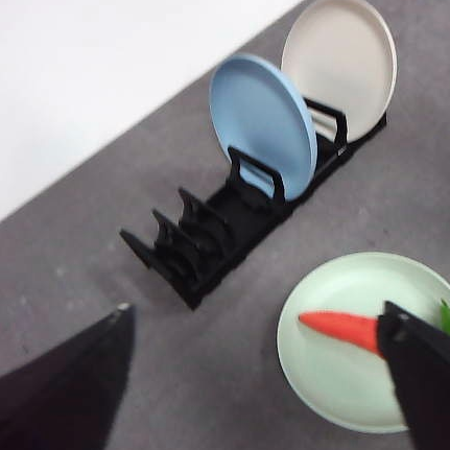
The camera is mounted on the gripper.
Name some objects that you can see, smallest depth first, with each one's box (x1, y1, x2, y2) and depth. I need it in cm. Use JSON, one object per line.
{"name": "red carrot toy", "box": [299, 311, 381, 356], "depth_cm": 50.8}
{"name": "blue plate", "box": [210, 54, 317, 200], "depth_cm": 63.3}
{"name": "black dish rack", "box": [120, 98, 386, 310], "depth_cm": 64.6}

